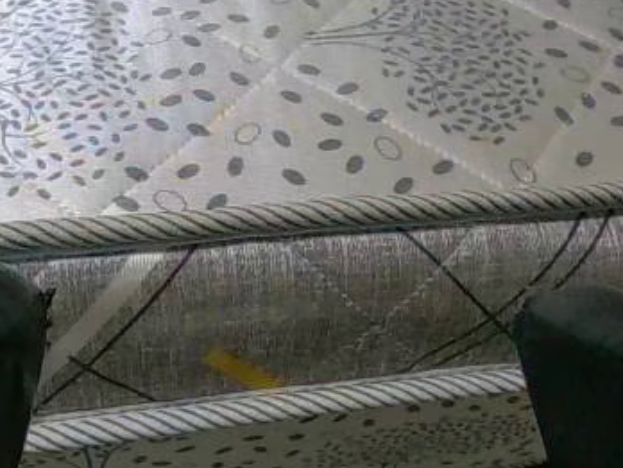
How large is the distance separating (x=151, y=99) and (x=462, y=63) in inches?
4.88

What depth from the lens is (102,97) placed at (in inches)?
10.17

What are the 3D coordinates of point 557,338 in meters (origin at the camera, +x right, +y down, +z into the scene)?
(0.030, 0.013, 0.093)

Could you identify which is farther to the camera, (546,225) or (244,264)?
(546,225)

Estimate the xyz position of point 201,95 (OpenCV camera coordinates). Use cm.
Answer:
(-4.1, -5.0, 26.7)

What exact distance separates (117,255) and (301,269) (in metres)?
0.060

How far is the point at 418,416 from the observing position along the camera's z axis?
0.988ft

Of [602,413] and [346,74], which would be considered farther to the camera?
[346,74]

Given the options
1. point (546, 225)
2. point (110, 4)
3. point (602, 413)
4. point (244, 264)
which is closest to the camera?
point (602, 413)

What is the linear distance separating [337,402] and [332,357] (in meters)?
0.020

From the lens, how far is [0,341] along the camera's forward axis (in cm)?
7.4

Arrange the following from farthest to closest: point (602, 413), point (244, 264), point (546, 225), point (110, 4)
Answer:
point (110, 4)
point (546, 225)
point (244, 264)
point (602, 413)

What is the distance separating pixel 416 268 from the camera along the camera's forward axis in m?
0.250

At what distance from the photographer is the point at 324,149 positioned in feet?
0.856

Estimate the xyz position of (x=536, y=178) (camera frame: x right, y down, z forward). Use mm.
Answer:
(79, -19, 271)

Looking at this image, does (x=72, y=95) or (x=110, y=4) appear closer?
(x=72, y=95)

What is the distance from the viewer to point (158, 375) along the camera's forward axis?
24.1 centimetres

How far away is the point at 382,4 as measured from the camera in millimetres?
316

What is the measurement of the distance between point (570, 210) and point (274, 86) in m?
0.113

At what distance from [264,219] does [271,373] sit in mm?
59

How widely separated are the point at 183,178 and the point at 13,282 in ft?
0.509

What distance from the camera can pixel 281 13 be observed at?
0.302 meters

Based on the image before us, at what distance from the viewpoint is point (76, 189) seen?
23.2cm
